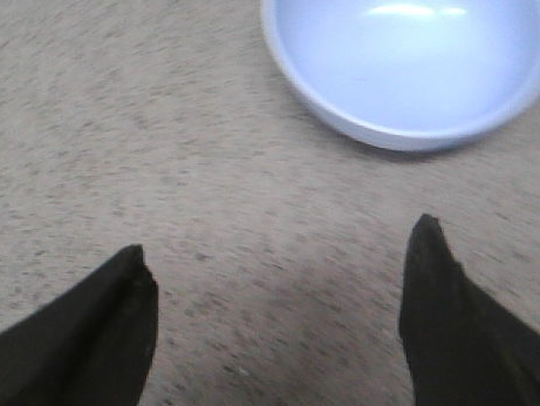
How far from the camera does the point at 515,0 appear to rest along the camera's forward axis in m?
0.278

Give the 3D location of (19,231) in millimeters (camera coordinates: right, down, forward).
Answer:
(-124, 14, 292)

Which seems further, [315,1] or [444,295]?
[315,1]

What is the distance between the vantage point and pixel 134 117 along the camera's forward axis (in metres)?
0.312

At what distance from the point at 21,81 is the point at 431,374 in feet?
0.964

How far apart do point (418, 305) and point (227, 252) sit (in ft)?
0.585

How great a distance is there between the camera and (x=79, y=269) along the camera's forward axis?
284mm

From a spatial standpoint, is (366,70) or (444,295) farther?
(366,70)

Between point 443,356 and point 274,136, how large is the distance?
0.216 meters

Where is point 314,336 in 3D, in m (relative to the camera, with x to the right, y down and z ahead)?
(0.020, 0.060, 0.266)

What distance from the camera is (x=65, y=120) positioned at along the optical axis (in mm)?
314

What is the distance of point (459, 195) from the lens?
0.287m

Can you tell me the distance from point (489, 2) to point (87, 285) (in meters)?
0.271

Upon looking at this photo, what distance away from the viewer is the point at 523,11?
0.902 ft

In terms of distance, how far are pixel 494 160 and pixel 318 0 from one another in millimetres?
125

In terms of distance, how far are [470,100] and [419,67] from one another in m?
0.034

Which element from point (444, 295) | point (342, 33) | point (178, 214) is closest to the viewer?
point (444, 295)

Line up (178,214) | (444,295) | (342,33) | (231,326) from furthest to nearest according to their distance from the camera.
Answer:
(342,33)
(178,214)
(231,326)
(444,295)

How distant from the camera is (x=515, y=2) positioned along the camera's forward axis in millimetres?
278

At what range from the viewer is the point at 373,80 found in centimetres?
30.7

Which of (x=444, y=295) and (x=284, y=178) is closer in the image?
(x=444, y=295)

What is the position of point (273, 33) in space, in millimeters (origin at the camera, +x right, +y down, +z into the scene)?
(2, -78, 261)

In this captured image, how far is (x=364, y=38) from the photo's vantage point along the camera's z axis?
314 mm
